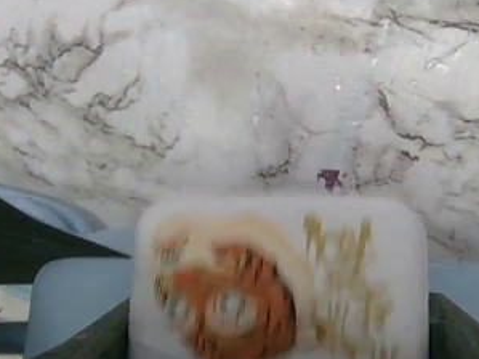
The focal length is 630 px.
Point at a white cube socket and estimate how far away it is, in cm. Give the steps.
Position in the image: (279, 310)
Endpoints: (130, 343), (426, 343)
Apparent size = 426 - 130 = 296 px
True size ≈ 5.5 cm
Distance = focal length × true size / apparent size = 630 × 5.5 / 296 = 11.7 cm
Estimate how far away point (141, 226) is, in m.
0.119
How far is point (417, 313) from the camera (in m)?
0.116
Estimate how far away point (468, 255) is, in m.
0.224
